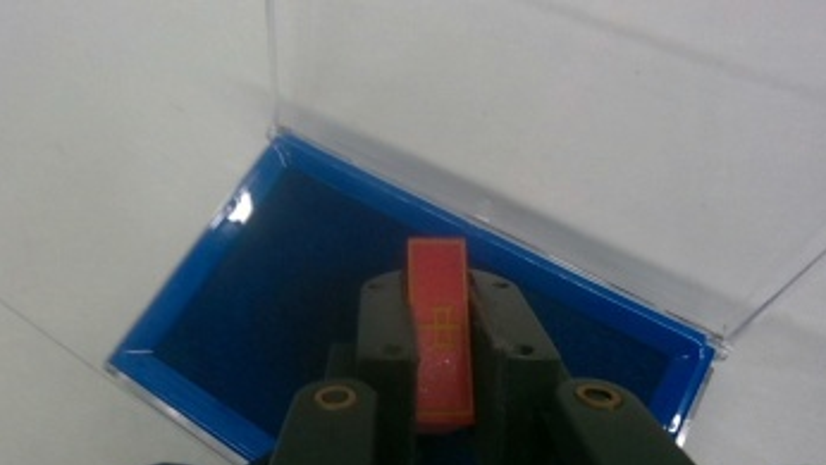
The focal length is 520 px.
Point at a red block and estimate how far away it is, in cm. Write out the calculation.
Position in the image: (435, 256)
Edges: (435, 240), (445, 431)
Size in pixels = √((445 - 435)² + (431 - 240)²) = 191 px
True size ≈ 3.5 cm
Distance = focal length · true size / size in pixels = 520 · 3.5 / 191 = 9.5 cm
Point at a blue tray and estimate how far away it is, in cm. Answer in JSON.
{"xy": [223, 351], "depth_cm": 13.7}
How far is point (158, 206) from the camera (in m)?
0.173
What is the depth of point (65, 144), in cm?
18.6
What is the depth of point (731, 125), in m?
0.163
